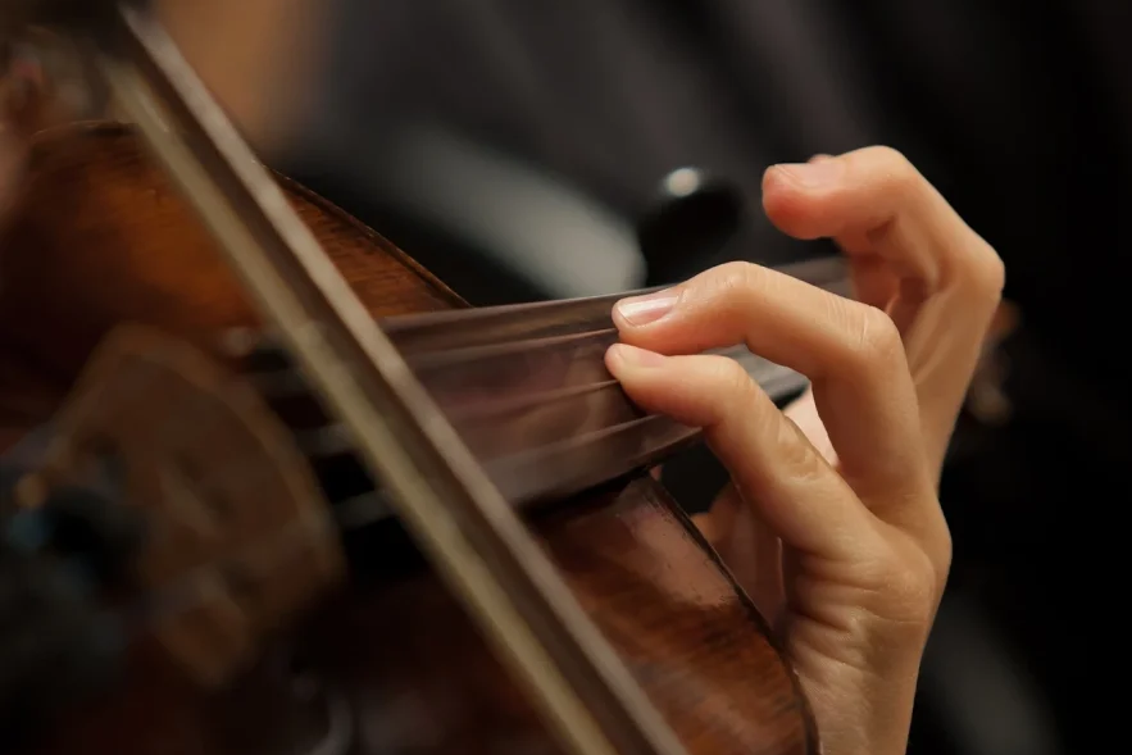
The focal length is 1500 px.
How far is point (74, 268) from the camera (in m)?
0.198
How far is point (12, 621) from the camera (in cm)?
16.4
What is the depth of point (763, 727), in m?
0.227
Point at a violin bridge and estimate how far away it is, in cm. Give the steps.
Location: (199, 496)
Edges: (109, 336), (274, 633)
Span in the image = √((274 - 109)² + (633 - 336)²) = 340 px
Physical span ≈ 3.9 cm
Depth = focal length · physical span / span in the image = 1500 · 3.9 / 340 = 17.2 cm
